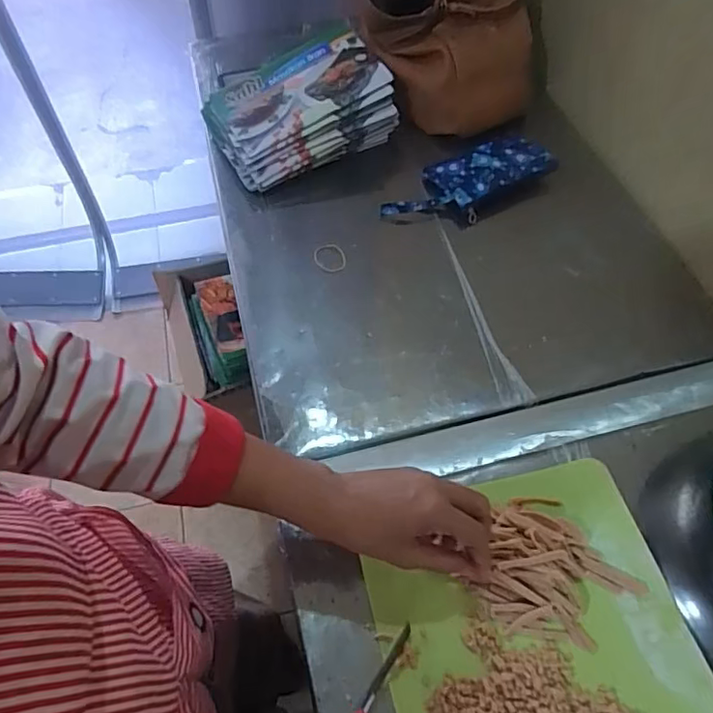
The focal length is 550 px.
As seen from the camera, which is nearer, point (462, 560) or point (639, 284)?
point (462, 560)

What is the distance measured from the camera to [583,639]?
1.498 ft

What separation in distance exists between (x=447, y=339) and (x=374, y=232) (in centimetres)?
22.5

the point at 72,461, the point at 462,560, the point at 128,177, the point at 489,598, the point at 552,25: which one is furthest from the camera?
the point at 128,177

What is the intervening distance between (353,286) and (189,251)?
118.5cm

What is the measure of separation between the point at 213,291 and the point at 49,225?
47.07 inches

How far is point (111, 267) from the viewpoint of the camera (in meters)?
1.637

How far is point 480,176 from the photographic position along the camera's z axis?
2.704ft

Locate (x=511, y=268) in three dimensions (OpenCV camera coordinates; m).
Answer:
(0.219, -0.126, 0.788)

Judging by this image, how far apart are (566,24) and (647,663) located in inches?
49.44

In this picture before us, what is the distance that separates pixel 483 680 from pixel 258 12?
5.411 feet

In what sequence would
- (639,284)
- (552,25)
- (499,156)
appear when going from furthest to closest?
(552,25) > (499,156) > (639,284)

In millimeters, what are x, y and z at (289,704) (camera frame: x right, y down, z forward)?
(-132, 671, 1079)

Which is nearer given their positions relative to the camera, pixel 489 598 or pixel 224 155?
pixel 489 598

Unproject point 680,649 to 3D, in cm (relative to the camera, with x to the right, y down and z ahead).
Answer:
(25.3, 22.9, 45.3)

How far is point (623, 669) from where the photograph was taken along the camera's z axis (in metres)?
0.451

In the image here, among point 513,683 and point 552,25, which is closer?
point 513,683

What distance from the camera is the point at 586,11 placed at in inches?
46.44

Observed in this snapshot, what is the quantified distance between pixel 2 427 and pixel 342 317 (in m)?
0.478

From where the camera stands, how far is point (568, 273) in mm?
770

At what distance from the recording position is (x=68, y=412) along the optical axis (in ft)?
1.054

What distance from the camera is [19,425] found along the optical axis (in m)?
0.308

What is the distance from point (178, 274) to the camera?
1143mm
